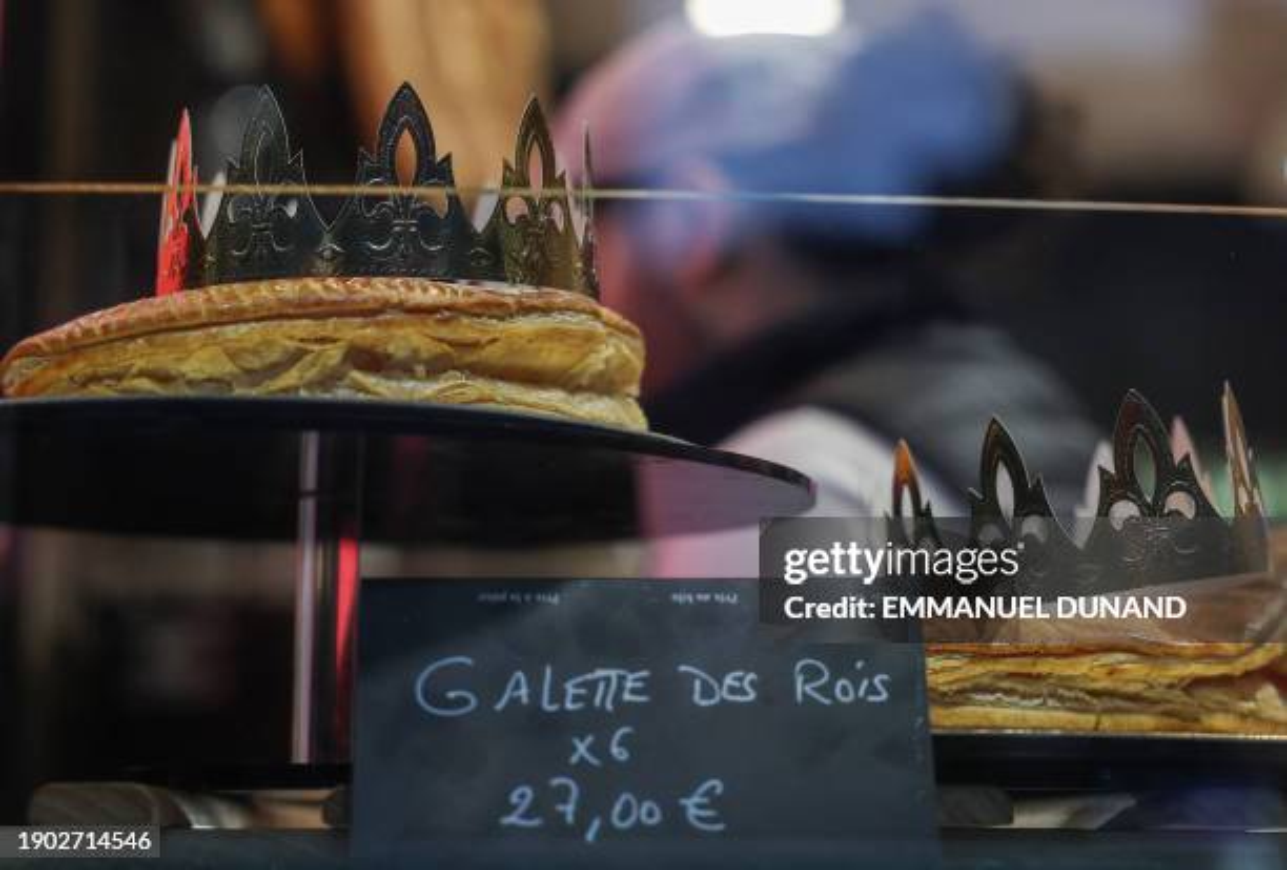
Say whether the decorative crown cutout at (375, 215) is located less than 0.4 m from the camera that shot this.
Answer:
no
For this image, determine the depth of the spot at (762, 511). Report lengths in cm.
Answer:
96.2 cm
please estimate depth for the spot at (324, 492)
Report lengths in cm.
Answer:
101.3 cm
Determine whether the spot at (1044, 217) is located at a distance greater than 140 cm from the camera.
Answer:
no
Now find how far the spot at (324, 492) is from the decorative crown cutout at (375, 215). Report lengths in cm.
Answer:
15.0 cm
